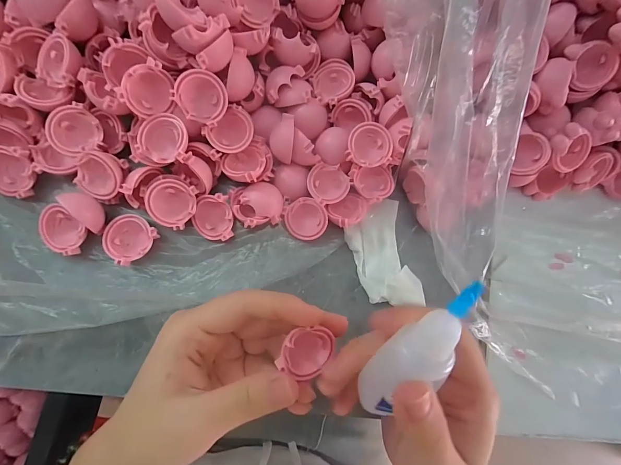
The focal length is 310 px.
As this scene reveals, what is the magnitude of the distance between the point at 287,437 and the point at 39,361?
25.2cm

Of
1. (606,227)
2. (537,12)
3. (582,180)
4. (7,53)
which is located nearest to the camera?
(537,12)

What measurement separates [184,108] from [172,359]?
0.142 metres

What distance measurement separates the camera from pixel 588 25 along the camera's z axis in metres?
0.207

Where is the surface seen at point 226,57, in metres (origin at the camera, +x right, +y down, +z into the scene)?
(-0.050, -0.105, 0.186)

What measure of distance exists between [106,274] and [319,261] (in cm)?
14.3

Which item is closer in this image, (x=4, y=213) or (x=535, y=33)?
(x=535, y=33)

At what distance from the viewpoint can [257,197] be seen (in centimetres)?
20.6

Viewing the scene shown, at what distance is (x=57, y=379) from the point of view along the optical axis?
0.193 meters

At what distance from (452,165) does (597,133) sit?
117mm

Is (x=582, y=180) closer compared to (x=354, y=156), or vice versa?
(x=354, y=156)

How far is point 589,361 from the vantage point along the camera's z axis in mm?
240

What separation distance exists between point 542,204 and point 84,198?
33.5 centimetres

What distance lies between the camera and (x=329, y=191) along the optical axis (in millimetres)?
225

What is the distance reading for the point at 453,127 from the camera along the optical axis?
18.0 cm

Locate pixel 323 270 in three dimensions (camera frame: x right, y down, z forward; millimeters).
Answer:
(10, 28, 228)

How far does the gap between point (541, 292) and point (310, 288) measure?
185 millimetres

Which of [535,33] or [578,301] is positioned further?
[578,301]

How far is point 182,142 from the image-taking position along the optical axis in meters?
0.186

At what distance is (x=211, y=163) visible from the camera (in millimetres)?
206

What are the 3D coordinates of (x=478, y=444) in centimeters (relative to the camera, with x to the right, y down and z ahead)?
(7.9, 10.0, 14.6)

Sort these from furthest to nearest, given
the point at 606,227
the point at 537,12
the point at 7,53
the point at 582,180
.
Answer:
1. the point at 606,227
2. the point at 582,180
3. the point at 7,53
4. the point at 537,12

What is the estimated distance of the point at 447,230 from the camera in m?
0.203
